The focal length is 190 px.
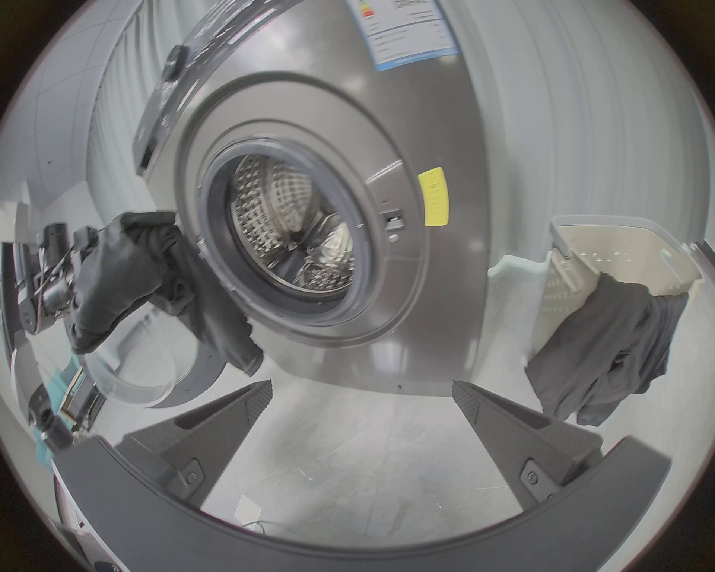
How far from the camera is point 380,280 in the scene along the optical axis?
0.837 feet

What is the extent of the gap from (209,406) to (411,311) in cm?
24.9

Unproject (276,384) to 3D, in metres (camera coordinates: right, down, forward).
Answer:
(-0.299, 0.366, 0.634)

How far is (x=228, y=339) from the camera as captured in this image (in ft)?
0.726

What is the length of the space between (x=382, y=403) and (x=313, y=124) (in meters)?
0.592

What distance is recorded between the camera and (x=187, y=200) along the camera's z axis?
26.6cm

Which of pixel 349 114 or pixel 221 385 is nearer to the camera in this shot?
pixel 349 114

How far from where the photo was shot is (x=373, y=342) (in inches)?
13.34

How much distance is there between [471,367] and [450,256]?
0.247 meters

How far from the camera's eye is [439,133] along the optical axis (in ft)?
0.423

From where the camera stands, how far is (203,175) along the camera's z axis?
224 millimetres

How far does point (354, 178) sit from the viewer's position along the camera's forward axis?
0.603 ft

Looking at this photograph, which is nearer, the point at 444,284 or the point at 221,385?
the point at 444,284

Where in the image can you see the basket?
[632, 245]

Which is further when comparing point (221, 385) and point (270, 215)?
point (221, 385)

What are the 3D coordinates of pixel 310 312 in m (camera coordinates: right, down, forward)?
(-0.094, 0.054, 0.373)

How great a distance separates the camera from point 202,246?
334 millimetres

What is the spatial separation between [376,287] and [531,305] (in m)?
0.629
